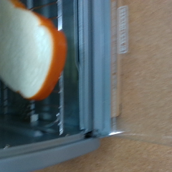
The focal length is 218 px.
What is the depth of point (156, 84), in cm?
31.7
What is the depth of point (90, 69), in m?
0.299
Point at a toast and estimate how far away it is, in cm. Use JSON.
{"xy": [22, 46], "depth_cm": 26.7}
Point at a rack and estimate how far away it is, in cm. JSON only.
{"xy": [22, 107], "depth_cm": 36.7}
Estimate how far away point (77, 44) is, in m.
0.301
